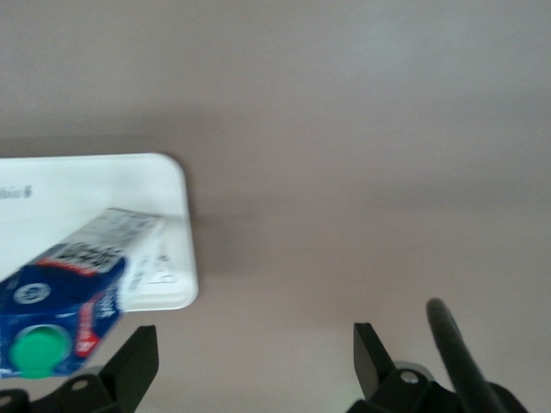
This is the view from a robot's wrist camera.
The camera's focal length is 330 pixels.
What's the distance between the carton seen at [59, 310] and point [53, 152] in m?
The segment joining the carton seen at [59, 310] and point [53, 152] has a length of 0.234 m.
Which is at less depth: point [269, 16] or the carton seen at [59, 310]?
Comparing point [269, 16] with the carton seen at [59, 310], the nearer to the camera is the carton seen at [59, 310].
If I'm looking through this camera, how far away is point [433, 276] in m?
The camera is separated from point [433, 276] by 0.474 m.
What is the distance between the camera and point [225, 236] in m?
Point [225, 236] sits 0.440 m from the camera.
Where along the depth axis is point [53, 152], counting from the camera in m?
The estimated depth of point [53, 152] from the camera is 0.394 m.
